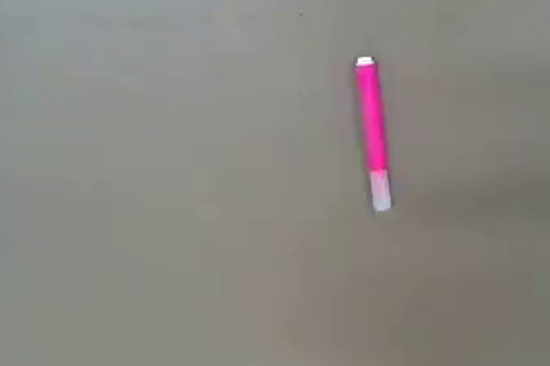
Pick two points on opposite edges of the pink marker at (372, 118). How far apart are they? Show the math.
Real size ≈ 13.4 cm
Edges: (366, 57), (382, 210)
Size in the image = sqrt((382 - 366)^2 + (210 - 57)^2) = 154 px
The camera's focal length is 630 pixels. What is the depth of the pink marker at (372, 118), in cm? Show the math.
Depth = focal length * real size / size in the image = 630 * 13.4 / 154 = 54.8 cm
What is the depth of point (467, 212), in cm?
56.7
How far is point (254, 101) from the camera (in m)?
0.54
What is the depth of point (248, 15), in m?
0.52
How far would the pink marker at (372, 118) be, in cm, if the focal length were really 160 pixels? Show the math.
Depth = focal length * real size / size in the image = 160 * 13.4 / 154 = 13.9 cm
